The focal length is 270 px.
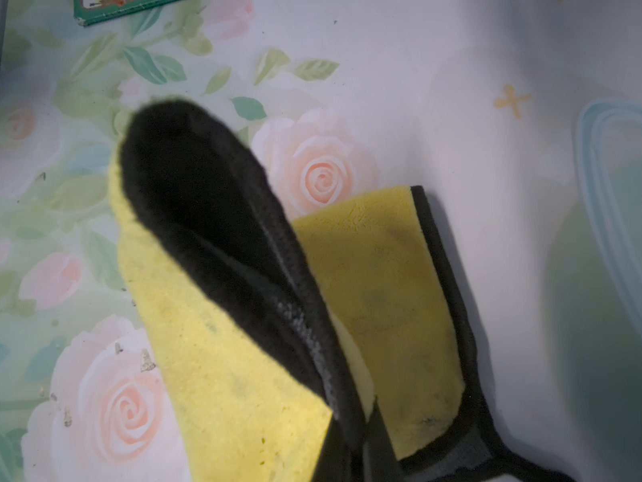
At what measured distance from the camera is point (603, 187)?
5.91 inches

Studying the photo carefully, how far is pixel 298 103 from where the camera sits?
0.196 meters

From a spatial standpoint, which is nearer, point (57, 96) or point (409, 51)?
point (409, 51)

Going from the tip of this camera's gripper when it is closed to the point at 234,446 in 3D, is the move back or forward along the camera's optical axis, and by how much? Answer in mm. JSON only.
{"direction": "forward", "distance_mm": 51}

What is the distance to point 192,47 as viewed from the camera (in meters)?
0.220

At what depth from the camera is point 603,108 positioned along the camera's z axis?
15.9cm

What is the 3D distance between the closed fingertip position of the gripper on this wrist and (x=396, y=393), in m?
0.059

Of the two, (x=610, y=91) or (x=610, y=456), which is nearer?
(x=610, y=456)

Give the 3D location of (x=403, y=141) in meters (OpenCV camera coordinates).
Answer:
(0.056, -0.061, 0.177)

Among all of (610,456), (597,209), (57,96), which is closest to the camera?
(610,456)

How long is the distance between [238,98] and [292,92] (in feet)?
0.129

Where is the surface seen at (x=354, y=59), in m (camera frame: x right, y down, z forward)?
(0.025, -0.121, 0.195)

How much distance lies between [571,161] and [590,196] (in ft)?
0.077

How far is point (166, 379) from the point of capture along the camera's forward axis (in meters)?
0.161

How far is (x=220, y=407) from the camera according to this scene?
0.475ft

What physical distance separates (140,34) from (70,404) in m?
0.248

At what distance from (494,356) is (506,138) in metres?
0.128

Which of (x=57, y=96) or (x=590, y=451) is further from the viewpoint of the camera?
(x=57, y=96)

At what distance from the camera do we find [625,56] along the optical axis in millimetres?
163

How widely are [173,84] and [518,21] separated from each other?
0.252m

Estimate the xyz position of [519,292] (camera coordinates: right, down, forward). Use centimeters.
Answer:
(11.8, 2.8, 14.8)

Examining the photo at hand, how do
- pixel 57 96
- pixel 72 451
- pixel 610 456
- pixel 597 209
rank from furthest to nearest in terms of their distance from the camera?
pixel 57 96, pixel 72 451, pixel 597 209, pixel 610 456

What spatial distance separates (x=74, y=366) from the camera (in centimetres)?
18.6

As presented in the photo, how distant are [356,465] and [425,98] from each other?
19.4 centimetres

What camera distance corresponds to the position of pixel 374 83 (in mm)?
189

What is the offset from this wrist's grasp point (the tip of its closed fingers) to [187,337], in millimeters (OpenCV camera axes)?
(-79, -7, 54)

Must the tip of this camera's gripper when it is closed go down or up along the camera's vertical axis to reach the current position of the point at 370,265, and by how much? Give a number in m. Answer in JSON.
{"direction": "up", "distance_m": 0.040}
